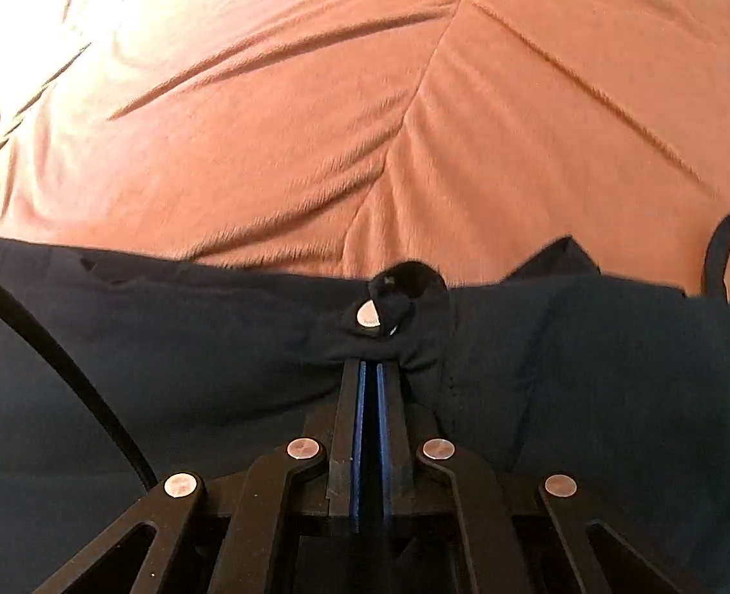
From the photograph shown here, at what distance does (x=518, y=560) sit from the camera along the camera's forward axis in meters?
0.055

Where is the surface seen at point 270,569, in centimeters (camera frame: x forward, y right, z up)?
(5.7, -1.6, -4.8)

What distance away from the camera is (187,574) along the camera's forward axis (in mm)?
60

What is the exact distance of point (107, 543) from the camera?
2.21 inches

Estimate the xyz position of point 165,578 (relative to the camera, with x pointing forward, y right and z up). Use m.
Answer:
(0.051, -0.035, -0.050)

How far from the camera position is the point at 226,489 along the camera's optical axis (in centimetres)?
8.2

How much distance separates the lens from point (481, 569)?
0.053 m

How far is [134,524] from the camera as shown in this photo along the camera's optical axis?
0.210ft

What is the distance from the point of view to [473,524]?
0.064 m

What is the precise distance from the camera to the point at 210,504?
0.078 meters
